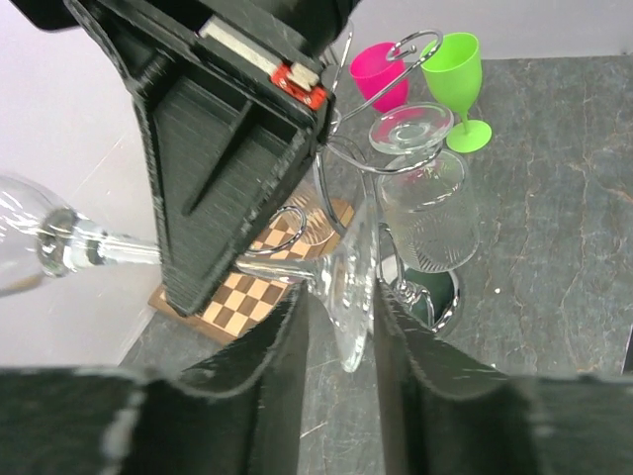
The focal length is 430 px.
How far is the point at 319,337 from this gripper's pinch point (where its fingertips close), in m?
0.481

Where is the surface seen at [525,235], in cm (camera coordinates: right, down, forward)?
(28.3, -0.4, 56.0)

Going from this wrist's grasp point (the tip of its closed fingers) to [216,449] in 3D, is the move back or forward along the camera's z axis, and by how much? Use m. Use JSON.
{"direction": "back", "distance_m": 0.098}

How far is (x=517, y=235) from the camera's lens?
0.565 meters

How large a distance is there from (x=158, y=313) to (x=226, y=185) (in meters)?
0.694

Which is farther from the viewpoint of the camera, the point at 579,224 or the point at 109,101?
the point at 109,101

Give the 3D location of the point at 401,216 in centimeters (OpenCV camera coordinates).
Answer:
(6.1, -1.5, 30.3)

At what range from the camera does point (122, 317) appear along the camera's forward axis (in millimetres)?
768

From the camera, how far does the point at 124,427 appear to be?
0.032m

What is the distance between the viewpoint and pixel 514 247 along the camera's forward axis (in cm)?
55.7

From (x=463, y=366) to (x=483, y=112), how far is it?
0.737 meters

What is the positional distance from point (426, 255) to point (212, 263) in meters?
0.200

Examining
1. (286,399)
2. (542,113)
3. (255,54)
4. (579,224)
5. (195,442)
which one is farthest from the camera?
(542,113)

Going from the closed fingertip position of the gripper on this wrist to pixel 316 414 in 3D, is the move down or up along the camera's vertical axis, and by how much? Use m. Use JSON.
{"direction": "down", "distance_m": 0.209}

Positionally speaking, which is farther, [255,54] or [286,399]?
[255,54]

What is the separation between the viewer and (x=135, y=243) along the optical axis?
16.9 centimetres

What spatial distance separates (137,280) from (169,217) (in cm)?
67.3

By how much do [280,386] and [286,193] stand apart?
0.111m

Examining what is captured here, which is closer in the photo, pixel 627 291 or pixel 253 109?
pixel 253 109

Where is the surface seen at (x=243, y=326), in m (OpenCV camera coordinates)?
(-0.109, 0.134, 0.657)

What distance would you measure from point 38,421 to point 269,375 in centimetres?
4.5

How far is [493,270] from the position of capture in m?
0.553

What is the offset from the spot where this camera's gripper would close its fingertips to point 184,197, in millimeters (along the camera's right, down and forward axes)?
(-58, -34, 14)

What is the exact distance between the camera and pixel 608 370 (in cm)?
43.2

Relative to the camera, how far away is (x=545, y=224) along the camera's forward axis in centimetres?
55.7

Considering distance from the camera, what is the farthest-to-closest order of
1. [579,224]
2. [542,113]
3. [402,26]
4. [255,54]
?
[402,26] > [542,113] > [579,224] > [255,54]

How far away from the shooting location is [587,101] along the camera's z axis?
0.636 meters
